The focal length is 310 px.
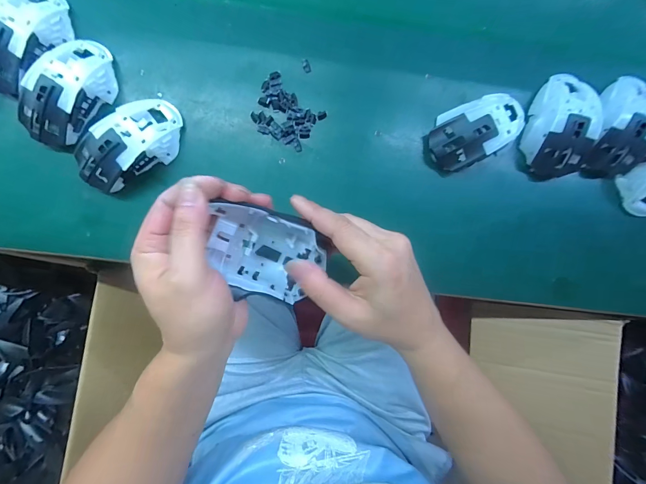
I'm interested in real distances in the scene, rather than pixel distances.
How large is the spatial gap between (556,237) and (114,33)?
55.7 cm

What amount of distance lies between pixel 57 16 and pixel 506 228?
54.1 centimetres

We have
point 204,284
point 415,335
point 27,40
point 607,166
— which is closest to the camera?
point 204,284

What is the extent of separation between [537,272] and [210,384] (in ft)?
1.239

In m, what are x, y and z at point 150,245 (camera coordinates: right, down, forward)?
(-0.118, 0.002, 0.213)

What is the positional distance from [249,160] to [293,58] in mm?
124

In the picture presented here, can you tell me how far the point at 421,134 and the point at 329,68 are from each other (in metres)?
0.130

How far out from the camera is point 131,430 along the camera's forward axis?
0.252m

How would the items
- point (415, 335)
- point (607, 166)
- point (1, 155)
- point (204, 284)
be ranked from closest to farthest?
point (204, 284), point (415, 335), point (1, 155), point (607, 166)

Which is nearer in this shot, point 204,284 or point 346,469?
point 204,284

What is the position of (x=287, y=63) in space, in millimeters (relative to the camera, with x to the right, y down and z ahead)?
(-40, -201, 351)

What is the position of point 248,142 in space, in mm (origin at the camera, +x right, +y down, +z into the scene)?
(-84, -112, 352)

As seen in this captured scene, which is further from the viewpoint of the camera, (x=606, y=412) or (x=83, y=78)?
(x=606, y=412)

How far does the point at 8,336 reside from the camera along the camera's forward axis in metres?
0.499

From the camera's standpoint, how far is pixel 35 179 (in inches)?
13.20

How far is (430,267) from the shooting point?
0.383 m

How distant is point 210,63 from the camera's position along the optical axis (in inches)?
13.55

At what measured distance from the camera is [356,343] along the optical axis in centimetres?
44.3

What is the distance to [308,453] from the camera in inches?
13.17

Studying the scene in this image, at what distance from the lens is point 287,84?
35.0cm

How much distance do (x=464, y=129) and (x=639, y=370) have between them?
0.603 metres

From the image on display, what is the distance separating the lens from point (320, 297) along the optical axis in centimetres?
24.0

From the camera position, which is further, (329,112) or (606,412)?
(606,412)
